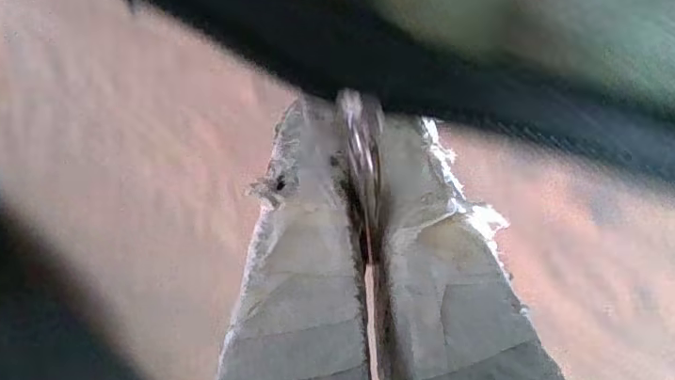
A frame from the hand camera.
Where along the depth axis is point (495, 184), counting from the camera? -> It's roughly 27.4 centimeters from the lens.
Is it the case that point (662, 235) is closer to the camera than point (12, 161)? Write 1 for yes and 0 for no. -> 1
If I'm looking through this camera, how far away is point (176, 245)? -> 40.5 centimeters, roughly.
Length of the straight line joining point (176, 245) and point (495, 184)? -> Around 22.5 centimeters.
